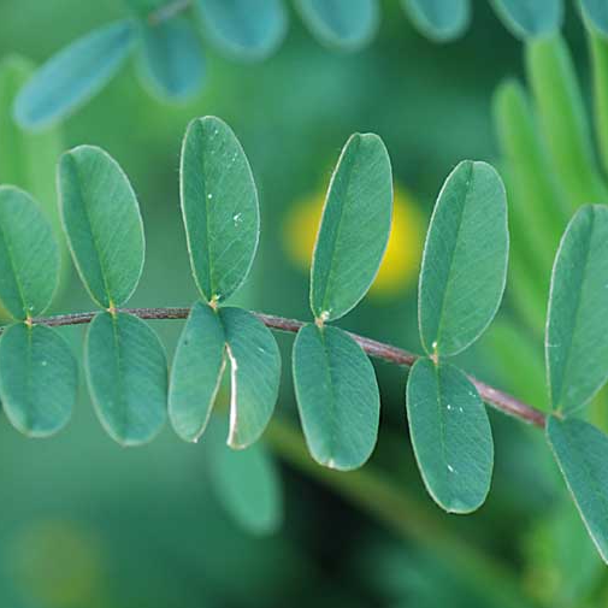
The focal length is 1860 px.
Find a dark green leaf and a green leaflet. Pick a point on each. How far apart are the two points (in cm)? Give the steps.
Dark green leaf: pixel (462, 260), depth ~ 13.1 cm
Green leaflet: pixel (586, 307), depth ~ 13.3 cm
Difference in the image plane ~ 1.0 cm
Depth difference = 13.3 - 13.1 = 0.2 cm
Total distance = sqrt(difference in the image plane**2 + depth difference**2) = sqrt(1.0**2 + 0.2**2) = 1.0 cm
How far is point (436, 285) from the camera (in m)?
0.132
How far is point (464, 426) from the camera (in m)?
0.128
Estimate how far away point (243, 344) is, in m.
0.127
